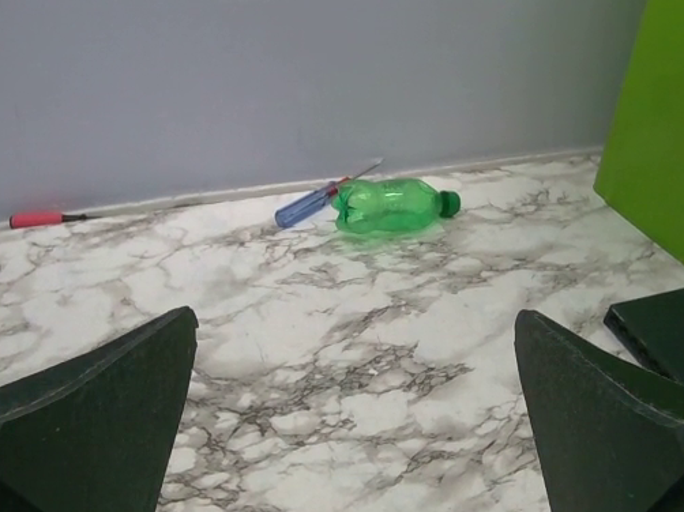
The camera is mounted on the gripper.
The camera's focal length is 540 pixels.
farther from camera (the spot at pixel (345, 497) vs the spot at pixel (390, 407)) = the spot at pixel (390, 407)
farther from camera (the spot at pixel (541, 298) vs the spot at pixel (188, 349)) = the spot at pixel (541, 298)
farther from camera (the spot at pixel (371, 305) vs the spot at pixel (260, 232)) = the spot at pixel (260, 232)
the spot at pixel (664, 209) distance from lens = 612 mm
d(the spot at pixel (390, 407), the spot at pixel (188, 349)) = 332 mm
